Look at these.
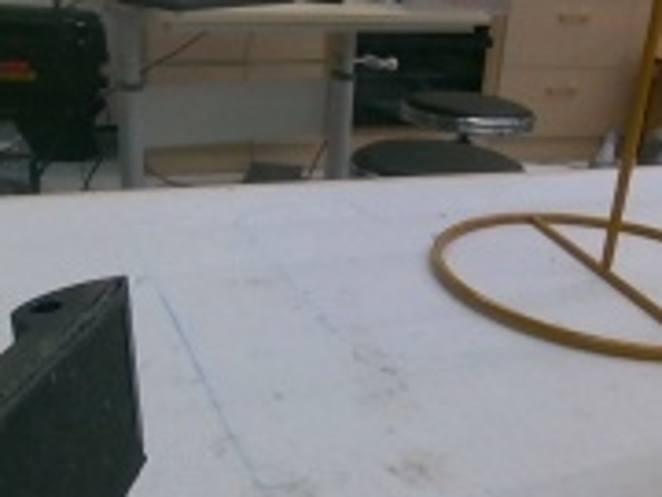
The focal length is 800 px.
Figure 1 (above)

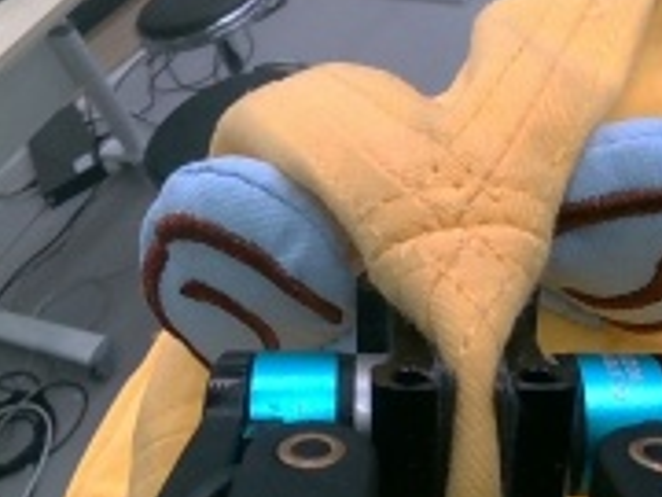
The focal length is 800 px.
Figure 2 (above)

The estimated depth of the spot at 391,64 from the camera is 7 ft.
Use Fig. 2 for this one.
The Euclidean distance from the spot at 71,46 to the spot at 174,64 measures 2 ft.
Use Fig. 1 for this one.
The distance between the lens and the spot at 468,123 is 6 ft.
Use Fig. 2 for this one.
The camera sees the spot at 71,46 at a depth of 6 ft.
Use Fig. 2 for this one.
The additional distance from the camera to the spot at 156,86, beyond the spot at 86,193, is 1 ft.
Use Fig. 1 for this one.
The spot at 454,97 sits 6 ft from the camera.
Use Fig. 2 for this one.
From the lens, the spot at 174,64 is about 8 ft away.
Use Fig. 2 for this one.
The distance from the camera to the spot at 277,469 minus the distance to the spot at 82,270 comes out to -6 ft.
